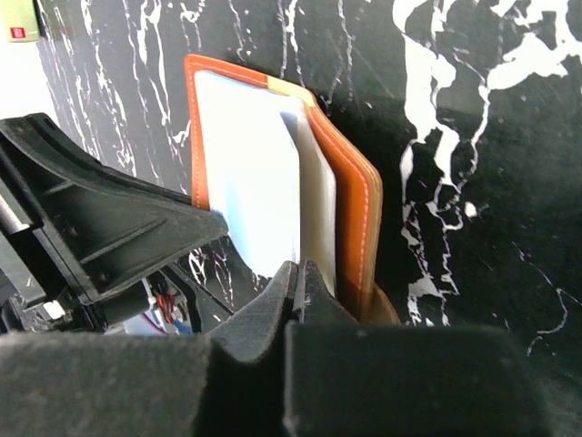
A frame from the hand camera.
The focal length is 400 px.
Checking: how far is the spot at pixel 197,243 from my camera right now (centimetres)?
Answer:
About 23.2 cm.
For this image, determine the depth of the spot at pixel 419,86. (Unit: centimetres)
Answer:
About 12.2 cm.
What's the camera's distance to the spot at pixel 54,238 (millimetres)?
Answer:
About 202 mm.
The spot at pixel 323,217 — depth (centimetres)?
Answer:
About 14.5 cm.
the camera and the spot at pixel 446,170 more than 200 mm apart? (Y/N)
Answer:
N.
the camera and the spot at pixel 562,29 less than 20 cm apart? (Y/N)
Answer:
Y.
